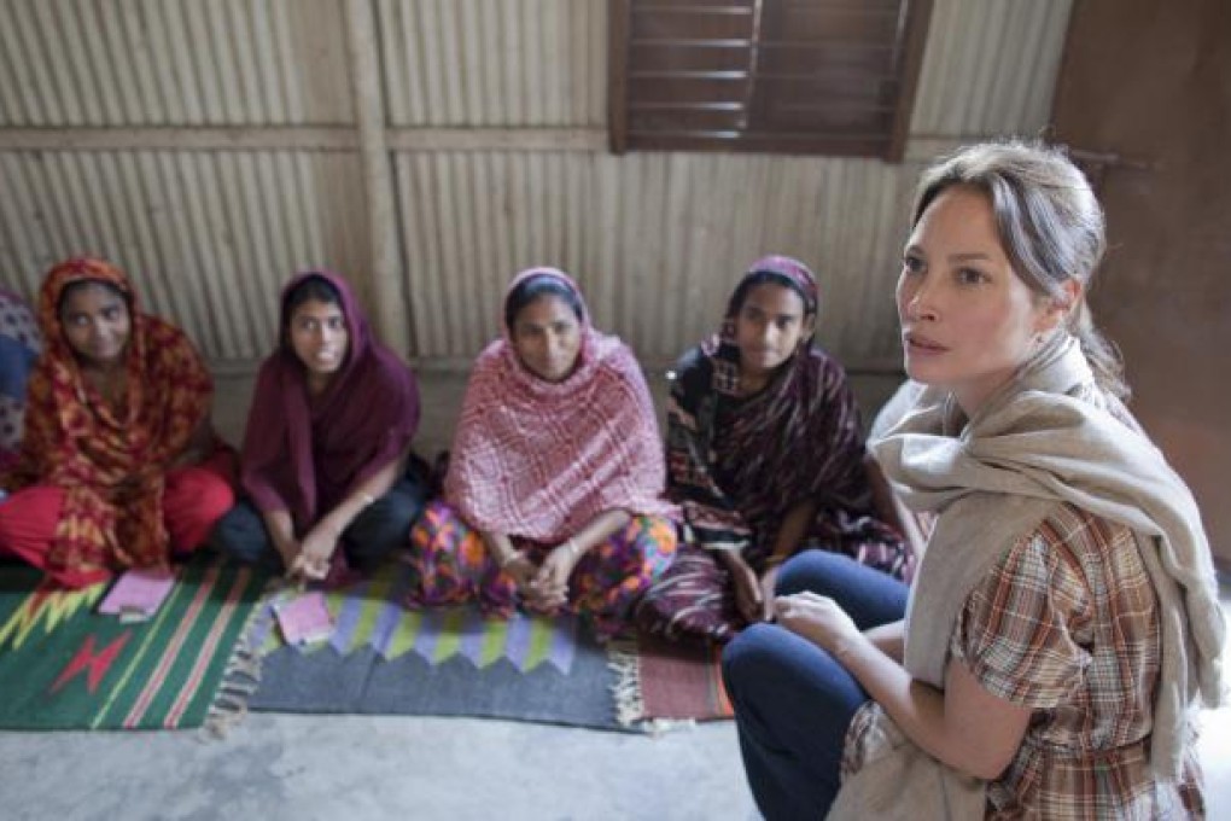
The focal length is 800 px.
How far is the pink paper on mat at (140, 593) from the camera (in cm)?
220.7
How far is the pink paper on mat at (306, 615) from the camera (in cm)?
212.9
